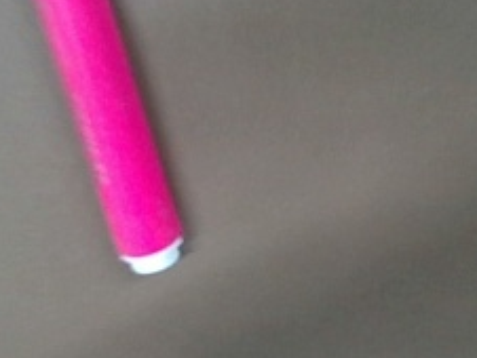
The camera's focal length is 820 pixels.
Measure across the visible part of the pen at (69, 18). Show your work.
Actual size ≈ 1.6 cm
Edges: (43, 27), (111, 5)
Size in pixels = √((111 − 43)² + (27 − 5)²) = 71 px
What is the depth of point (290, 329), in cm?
21.1
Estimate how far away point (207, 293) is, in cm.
20.7
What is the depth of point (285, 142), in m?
0.192
